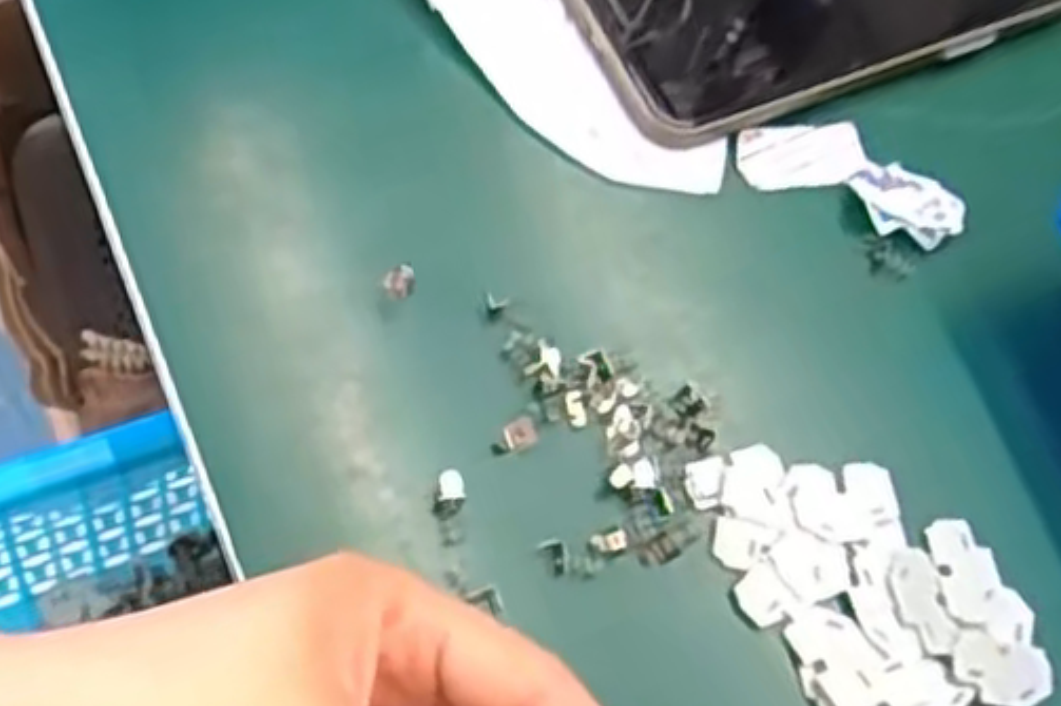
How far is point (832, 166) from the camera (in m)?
0.373
